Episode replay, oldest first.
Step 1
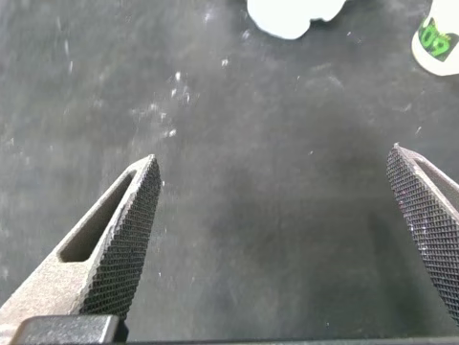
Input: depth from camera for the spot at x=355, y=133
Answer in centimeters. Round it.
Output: Around 22 cm.
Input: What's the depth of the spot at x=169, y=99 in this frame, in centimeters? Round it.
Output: Approximately 25 cm.
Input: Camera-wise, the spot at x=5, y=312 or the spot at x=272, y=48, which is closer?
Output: The spot at x=5, y=312 is closest.
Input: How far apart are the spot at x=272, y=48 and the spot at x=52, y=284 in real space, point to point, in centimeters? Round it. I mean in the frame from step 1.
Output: They're about 24 cm apart.
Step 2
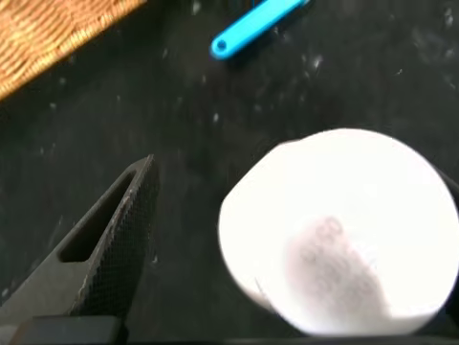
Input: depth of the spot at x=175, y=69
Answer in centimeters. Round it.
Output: The depth is 21 cm.
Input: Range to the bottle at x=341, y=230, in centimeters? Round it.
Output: About 6 cm from the camera.
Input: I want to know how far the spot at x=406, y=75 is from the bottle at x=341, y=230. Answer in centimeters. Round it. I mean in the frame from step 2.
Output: Best guess: 19 cm.
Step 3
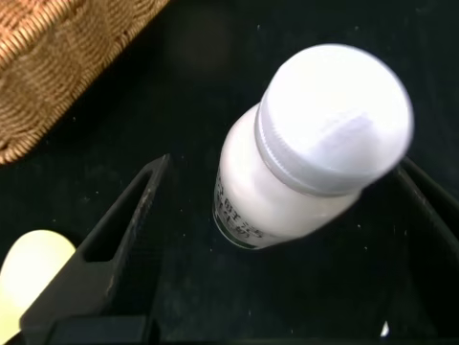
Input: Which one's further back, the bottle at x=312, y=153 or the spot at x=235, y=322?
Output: Farther: the spot at x=235, y=322
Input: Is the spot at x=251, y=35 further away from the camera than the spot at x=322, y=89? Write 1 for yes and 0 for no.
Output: 1
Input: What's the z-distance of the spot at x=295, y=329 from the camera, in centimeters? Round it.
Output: It's 20 cm away.
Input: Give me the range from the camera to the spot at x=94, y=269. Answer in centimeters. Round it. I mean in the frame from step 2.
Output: Close to 7 cm.
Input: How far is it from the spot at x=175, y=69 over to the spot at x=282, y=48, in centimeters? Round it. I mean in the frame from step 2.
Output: Around 7 cm, point to point.
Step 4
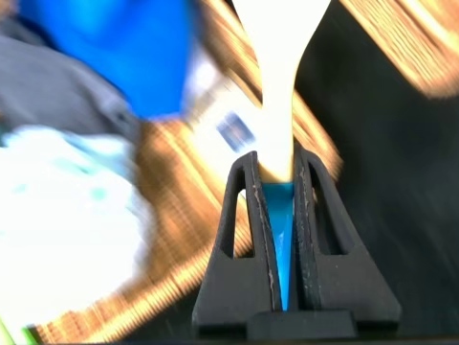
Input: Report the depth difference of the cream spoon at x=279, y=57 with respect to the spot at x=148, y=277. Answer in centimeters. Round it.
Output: -18 cm, approximately.
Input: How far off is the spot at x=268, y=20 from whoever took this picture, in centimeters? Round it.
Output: That's 10 cm.
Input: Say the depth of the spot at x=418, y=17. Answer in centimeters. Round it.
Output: Maybe 19 cm.
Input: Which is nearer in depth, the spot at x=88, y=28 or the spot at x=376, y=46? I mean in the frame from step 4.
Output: The spot at x=88, y=28 is in front.
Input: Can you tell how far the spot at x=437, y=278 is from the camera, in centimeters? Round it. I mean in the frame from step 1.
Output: Around 9 cm.
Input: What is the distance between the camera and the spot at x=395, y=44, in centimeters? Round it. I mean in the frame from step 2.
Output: Maybe 21 cm.
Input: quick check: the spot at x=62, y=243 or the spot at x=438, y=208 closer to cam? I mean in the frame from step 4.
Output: Should be the spot at x=62, y=243.
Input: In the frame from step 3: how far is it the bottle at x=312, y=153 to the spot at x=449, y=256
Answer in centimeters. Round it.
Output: My estimate is 4 cm.
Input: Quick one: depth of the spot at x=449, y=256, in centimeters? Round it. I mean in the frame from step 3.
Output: Roughly 7 cm.
